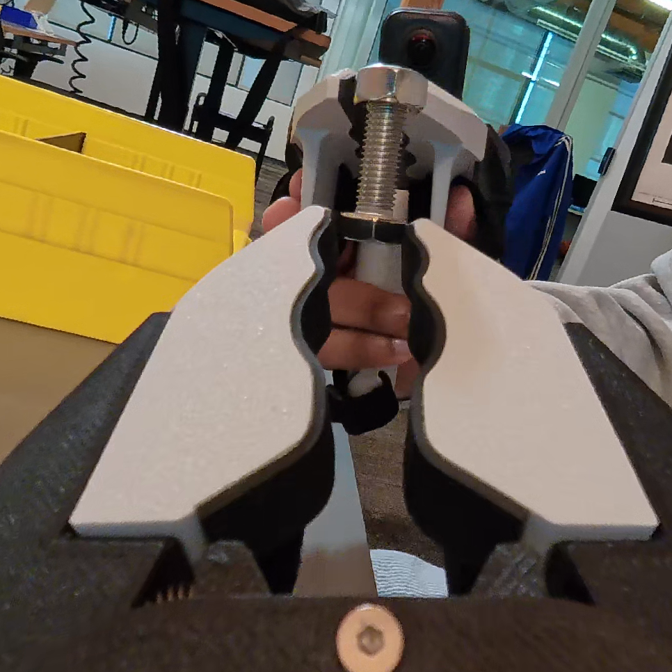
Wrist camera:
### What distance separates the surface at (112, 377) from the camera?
about 8.7 cm

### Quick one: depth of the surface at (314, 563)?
about 23.6 cm

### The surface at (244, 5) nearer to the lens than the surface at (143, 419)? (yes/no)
no

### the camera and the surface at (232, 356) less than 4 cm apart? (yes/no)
no

